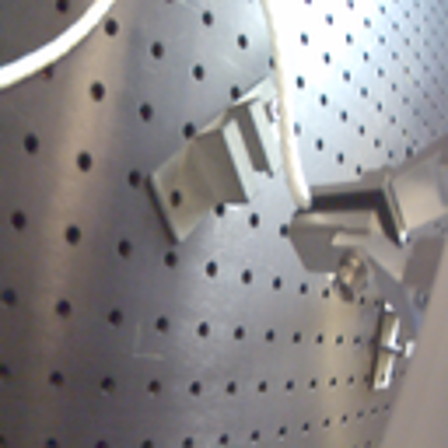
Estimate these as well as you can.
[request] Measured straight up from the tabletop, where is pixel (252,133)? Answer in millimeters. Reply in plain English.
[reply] It's 23 mm up.
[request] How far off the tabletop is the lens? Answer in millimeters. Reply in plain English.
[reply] It's 158 mm up.
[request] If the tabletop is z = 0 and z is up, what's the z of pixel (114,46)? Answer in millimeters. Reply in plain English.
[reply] Its height is 0 mm.
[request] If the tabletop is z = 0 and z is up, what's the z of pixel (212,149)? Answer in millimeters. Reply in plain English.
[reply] Its height is 15 mm.
